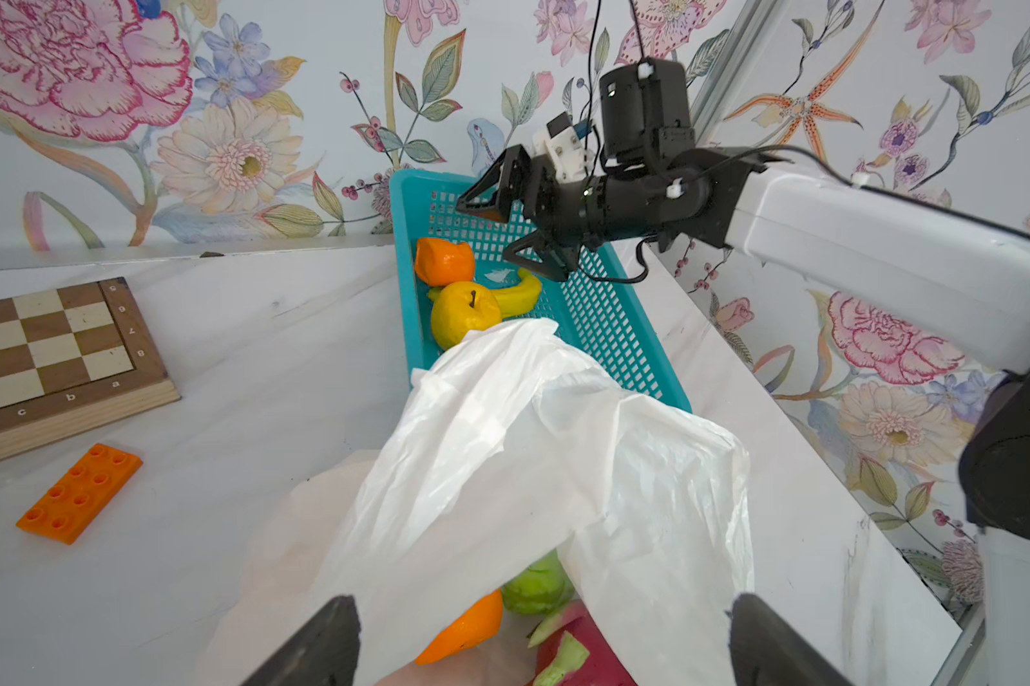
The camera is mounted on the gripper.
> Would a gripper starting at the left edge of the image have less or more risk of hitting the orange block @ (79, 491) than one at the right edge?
more
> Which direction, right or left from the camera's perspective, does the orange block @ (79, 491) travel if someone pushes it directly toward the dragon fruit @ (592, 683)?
right
